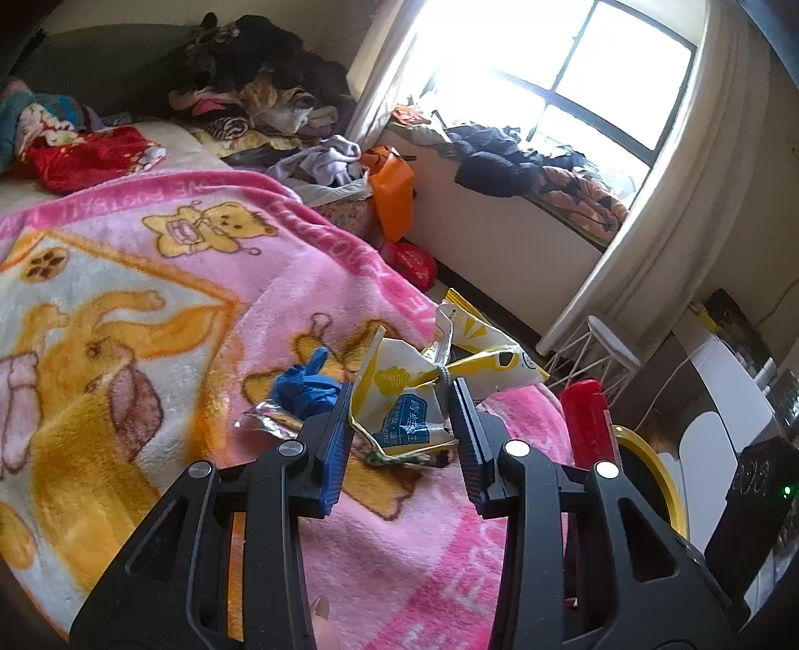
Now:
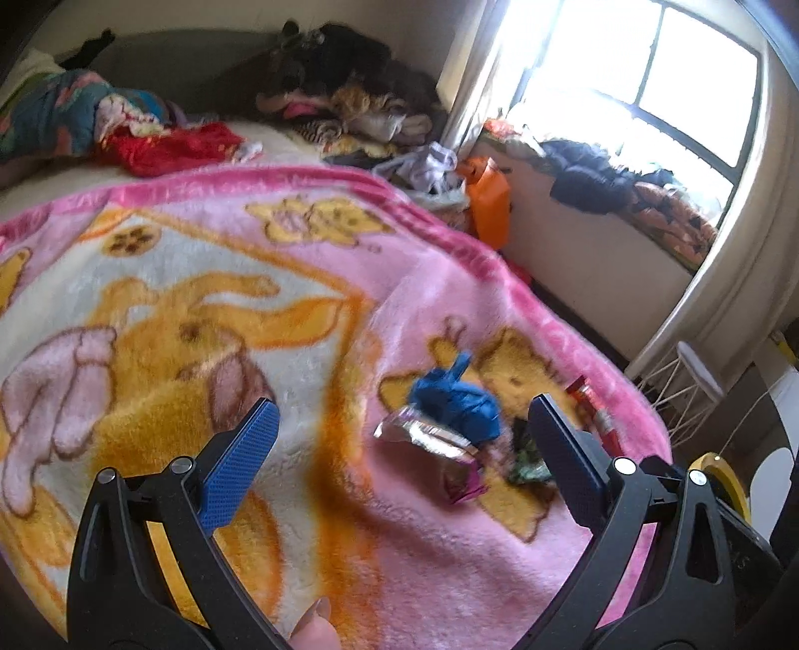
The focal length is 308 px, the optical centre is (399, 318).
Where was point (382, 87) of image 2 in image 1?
[291, 80]
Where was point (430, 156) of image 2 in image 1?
[333, 148]
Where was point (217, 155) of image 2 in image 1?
[124, 163]
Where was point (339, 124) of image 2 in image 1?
[246, 119]
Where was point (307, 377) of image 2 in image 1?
[185, 380]
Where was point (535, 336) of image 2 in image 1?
[404, 325]
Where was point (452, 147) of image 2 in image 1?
[357, 137]
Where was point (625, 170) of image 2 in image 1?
[534, 154]
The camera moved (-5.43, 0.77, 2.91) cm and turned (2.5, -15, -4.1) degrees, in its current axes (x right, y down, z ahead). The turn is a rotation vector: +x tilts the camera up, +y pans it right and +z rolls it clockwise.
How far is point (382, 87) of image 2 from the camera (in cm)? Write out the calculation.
In image 1: (291, 80)
Lens distortion: too large to triangulate
Depth by eye ≈ 121.0 cm
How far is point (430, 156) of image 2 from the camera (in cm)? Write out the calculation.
In image 1: (333, 148)
Lens distortion: too large to triangulate
Depth by eye ≈ 127.0 cm
